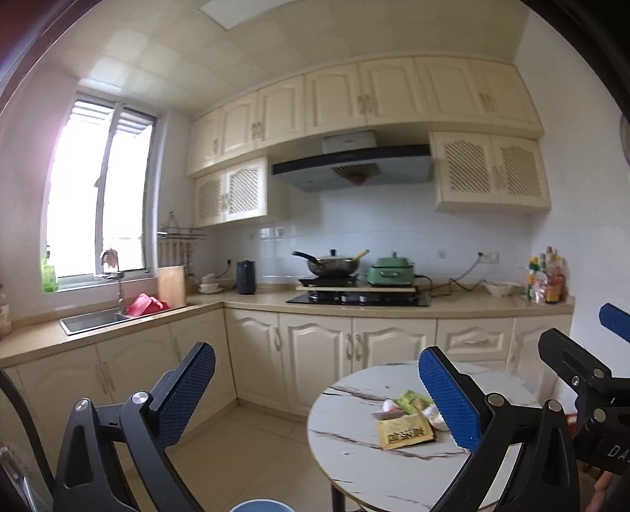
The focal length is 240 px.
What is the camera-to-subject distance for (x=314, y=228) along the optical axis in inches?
75.59

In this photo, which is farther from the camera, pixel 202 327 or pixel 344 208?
pixel 344 208

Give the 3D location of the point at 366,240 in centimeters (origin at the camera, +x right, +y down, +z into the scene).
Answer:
(37.2, -21.5, 177.7)

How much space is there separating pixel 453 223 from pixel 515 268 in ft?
1.89

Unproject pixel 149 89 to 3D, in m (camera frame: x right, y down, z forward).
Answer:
(-1.387, -1.495, 1.279)

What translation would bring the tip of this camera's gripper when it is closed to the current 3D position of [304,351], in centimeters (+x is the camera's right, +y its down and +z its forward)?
(-6.2, 42.9, 123.2)

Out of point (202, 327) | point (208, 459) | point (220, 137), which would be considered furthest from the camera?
point (220, 137)

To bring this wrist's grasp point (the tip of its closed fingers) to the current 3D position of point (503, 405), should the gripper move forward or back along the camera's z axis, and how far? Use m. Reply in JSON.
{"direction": "back", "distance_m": 0.073}

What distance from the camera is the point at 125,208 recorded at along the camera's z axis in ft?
4.61

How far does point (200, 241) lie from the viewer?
201.5cm

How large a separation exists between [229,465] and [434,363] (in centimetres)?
135.8

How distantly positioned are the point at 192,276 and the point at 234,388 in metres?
0.98

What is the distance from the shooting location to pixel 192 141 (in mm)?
1876

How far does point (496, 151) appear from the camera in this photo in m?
1.06

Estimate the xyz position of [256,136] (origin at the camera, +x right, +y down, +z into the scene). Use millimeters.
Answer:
(-441, -991, 1613)

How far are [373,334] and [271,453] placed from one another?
0.86 m

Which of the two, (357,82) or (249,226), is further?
(249,226)

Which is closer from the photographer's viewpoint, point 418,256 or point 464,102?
point 464,102

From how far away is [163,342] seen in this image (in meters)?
1.03

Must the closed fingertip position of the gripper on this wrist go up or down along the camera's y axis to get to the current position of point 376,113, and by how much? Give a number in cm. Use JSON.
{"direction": "up", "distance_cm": 101.3}

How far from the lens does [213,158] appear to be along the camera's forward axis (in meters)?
1.76

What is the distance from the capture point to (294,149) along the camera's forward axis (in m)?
1.67

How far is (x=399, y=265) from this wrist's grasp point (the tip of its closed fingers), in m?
1.27

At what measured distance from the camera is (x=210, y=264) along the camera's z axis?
2.12 m

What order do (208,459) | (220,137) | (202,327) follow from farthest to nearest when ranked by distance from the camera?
(220,137)
(202,327)
(208,459)

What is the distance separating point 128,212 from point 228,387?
4.881 feet

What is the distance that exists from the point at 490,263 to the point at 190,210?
2.40 m
